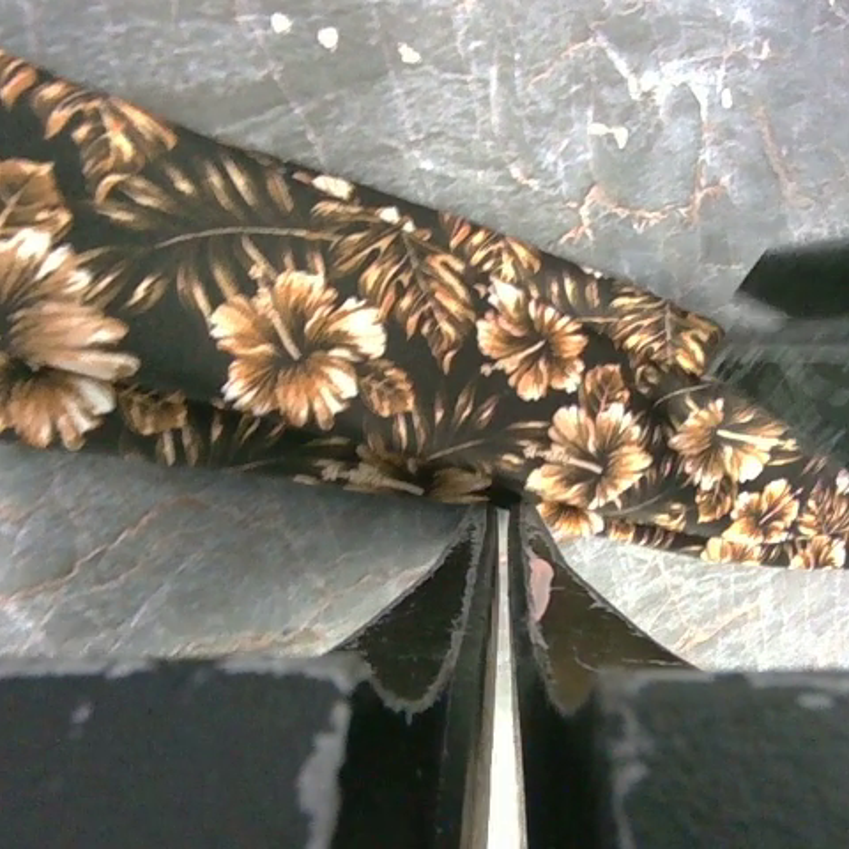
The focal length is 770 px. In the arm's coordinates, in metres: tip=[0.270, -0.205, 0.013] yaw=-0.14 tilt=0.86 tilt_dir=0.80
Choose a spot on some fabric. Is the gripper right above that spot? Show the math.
Fabric: pixel (53, 275)
Where the gripper would land: (486, 515)
Offset right in the image ≈ -0.071 m
Offset up in the image ≈ 0.050 m
Image right, in the arm's axes = (cos(yaw), sin(yaw)) = (cos(-0.14), sin(-0.14)) = (0.990, -0.140)
Image up, in the arm's axes = (-sin(yaw), cos(yaw)) = (0.140, 0.990)
Move = offset right × image right + offset up × image up = -0.071 × (0.990, -0.140) + 0.050 × (0.140, 0.990) = (-0.063, 0.059) m
Target = tip + move = (0.270, -0.205) + (-0.063, 0.059) = (0.207, -0.146) m
Length of the move = √((-0.063)² + 0.059²) = 0.086 m
Lined up (within 0.02 m)? 0.086 ≥ 0.02, so no
